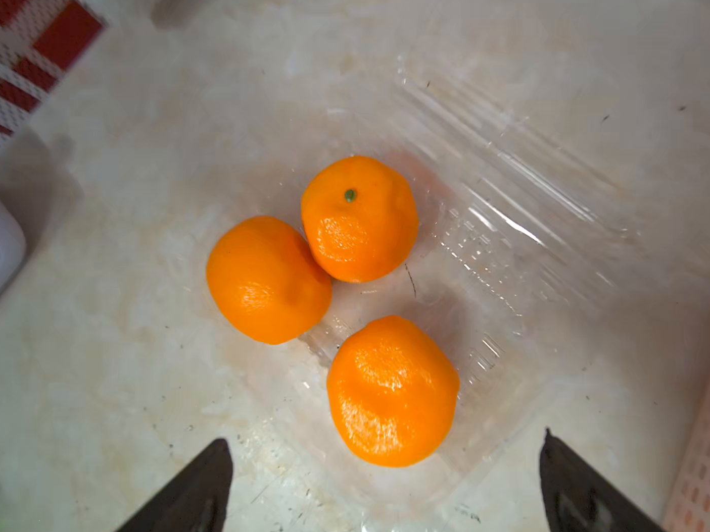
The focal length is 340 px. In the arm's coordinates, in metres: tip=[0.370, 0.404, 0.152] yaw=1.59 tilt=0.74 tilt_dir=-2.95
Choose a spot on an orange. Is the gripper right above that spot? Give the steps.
Orange: at (392, 381)
Where the gripper would land: (407, 419)
Offset right in the picture: about -0.007 m
Offset up in the picture: about 0.017 m
Picture right, in the arm's axes = (cos(yaw), sin(yaw)) = (cos(1.59), sin(1.59)) = (-0.019, 1.000)
Picture up, in the arm's axes = (-sin(yaw), cos(yaw)) = (-1.000, -0.019)
Move = offset right * picture right + offset up * picture up = -0.007 * (-0.019, 1.000) + 0.017 * (-1.000, -0.019) = (-0.017, -0.007) m
New position = tip + move = (0.370, 0.404) + (-0.017, -0.007) = (0.353, 0.397) m
Distance to move = sqrt((-0.017)^2 + (-0.007)^2) = 0.018 m
Lined up (within 0.02 m)? 0.018 < 0.02, so yes
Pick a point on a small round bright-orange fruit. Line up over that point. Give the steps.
Small round bright-orange fruit: at (271, 291)
Where the gripper would land: (407, 419)
Offset right in the picture: about -0.077 m
Offset up in the picture: about 0.063 m
Picture right, in the arm's axes = (cos(yaw), sin(yaw)) = (cos(1.59), sin(1.59)) = (-0.019, 1.000)
Picture up, in the arm's axes = (-sin(yaw), cos(yaw)) = (-1.000, -0.019)
Move = offset right * picture right + offset up * picture up = -0.077 * (-0.019, 1.000) + 0.063 * (-1.000, -0.019) = (-0.062, -0.078) m
New position = tip + move = (0.370, 0.404) + (-0.062, -0.078) = (0.308, 0.326) m
Distance to move = sqrt((-0.062)^2 + (-0.078)^2) = 0.100 m
Lined up to begin with (within 0.02 m)? 0.100 >= 0.02, so no
